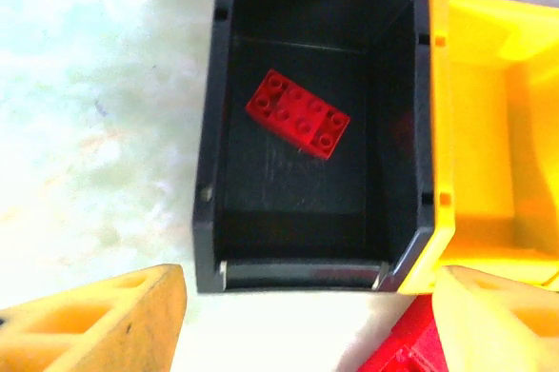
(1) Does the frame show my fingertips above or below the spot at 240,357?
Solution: above
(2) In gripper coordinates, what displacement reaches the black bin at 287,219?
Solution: 1.5 cm left, 9.5 cm down, 12.6 cm forward
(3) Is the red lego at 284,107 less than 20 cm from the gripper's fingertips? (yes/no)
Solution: yes
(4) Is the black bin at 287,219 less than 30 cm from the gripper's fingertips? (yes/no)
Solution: yes
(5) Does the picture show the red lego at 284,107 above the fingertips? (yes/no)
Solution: yes
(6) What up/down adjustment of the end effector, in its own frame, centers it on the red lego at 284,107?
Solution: 2.7 cm down
